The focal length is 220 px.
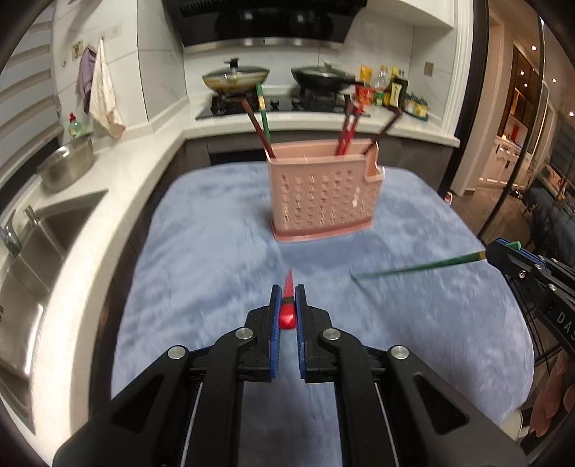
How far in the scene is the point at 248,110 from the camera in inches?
10.49

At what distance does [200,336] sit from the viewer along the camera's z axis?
0.243 meters

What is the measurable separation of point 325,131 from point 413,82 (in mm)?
979

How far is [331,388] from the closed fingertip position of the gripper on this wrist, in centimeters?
16.8

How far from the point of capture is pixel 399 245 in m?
0.356

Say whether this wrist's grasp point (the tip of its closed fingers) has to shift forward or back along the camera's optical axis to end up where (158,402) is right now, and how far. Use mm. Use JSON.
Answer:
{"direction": "back", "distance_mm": 93}

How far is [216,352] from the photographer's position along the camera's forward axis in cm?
6.2

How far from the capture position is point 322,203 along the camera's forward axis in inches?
13.02

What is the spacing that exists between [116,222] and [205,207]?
191mm

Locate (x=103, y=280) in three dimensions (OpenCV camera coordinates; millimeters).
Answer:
(-300, 76, 262)

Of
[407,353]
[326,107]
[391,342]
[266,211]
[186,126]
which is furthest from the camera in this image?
[326,107]

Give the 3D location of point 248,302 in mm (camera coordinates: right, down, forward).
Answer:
(-53, 93, 286)

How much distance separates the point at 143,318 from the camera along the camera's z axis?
0.837ft

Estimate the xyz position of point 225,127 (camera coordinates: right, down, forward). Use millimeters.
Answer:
(-228, -387, 721)

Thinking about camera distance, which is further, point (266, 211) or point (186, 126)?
point (186, 126)

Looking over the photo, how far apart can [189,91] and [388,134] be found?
1.136 m

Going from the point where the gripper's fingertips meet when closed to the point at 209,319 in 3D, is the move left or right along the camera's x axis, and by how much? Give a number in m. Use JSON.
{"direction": "left", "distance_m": 0.103}

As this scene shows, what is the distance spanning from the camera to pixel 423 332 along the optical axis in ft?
0.796

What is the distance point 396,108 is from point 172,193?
1.199 m

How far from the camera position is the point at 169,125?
74.2 cm

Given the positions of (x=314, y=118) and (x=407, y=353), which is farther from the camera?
(x=314, y=118)

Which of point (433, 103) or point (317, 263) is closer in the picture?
point (317, 263)

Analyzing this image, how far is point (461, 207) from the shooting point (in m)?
1.823

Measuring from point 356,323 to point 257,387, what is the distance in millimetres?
148

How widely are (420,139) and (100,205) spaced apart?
1.217 m

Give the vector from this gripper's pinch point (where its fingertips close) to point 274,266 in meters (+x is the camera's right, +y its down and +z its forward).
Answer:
(-0.020, 0.015, 0.201)

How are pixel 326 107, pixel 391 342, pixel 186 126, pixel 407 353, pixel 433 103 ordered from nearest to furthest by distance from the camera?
1. pixel 407 353
2. pixel 391 342
3. pixel 186 126
4. pixel 326 107
5. pixel 433 103
